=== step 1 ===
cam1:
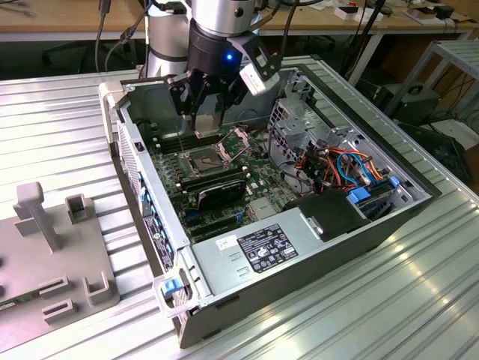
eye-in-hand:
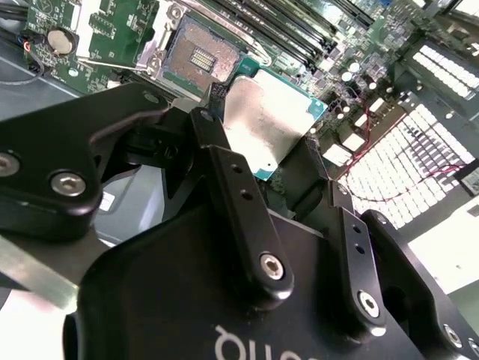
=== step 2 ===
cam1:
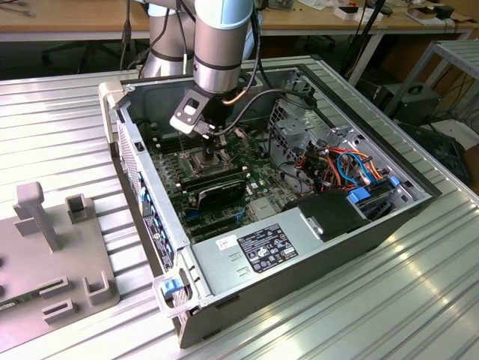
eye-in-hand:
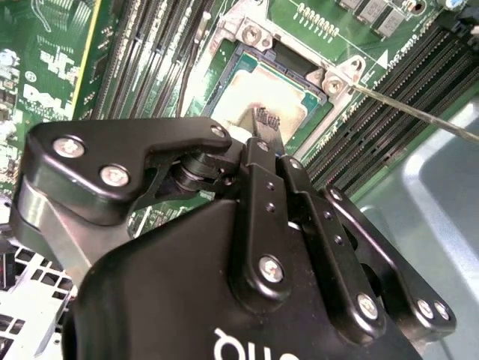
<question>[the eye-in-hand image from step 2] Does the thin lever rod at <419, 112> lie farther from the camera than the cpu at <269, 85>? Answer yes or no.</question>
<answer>No.</answer>
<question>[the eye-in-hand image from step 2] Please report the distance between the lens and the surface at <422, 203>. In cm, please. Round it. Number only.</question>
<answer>16</answer>
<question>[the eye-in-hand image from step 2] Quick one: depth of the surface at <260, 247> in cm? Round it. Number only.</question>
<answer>7</answer>
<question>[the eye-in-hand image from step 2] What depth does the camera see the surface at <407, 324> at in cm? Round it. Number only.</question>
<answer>9</answer>
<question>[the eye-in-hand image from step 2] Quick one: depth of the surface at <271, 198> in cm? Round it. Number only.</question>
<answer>9</answer>
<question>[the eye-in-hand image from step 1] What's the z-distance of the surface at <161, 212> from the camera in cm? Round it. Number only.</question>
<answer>25</answer>
